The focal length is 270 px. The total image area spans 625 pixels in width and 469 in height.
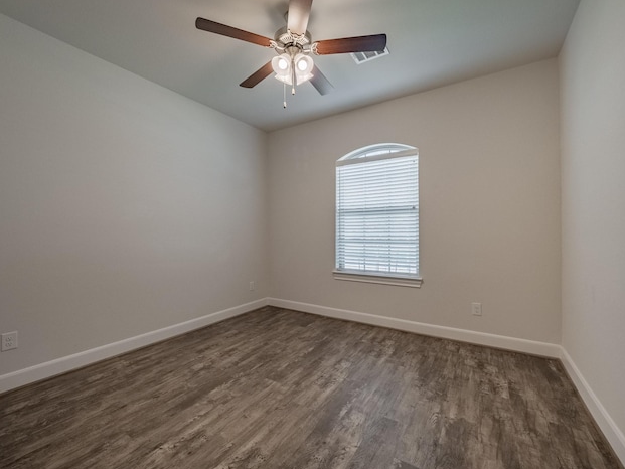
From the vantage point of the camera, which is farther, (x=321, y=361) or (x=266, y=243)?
(x=266, y=243)

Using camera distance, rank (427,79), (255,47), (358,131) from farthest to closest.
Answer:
(358,131)
(427,79)
(255,47)

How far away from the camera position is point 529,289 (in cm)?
253

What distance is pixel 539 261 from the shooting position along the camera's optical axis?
2487 millimetres

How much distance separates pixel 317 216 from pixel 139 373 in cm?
265

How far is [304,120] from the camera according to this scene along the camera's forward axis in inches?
152

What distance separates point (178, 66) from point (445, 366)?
12.4 feet

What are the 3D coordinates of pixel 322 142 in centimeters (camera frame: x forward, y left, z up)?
(379, -15, 132)

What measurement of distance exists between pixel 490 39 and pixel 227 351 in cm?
368

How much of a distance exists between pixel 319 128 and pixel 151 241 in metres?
2.62

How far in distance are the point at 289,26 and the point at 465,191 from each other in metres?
2.28

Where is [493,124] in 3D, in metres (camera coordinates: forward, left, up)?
(2.68, -1.85, 1.12)

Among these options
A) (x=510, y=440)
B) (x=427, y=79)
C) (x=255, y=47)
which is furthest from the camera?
(x=427, y=79)

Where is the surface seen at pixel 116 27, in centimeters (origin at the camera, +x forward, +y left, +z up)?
(211, 156, 165)

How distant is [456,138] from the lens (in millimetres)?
2865

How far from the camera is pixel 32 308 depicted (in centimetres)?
213

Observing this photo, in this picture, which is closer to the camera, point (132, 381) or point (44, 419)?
point (44, 419)

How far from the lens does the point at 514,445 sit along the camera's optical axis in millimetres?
1469

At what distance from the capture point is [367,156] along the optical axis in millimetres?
3452

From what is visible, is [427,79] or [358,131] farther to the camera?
[358,131]

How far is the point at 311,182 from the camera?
391 cm

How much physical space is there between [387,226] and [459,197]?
2.81ft

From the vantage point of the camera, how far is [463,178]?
2833mm
